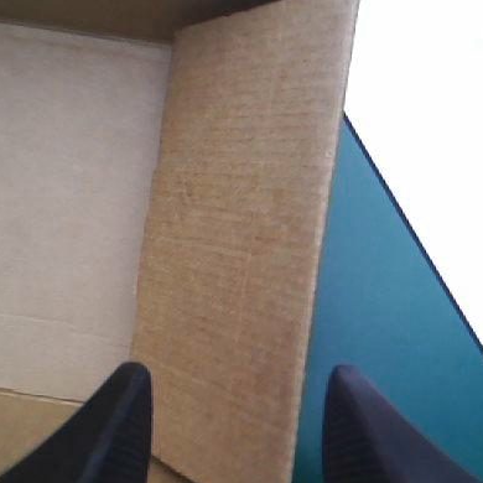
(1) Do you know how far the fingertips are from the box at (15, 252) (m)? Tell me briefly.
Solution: Around 0.214 m, I'd say.
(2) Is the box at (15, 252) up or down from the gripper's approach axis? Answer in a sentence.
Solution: You'd move down.
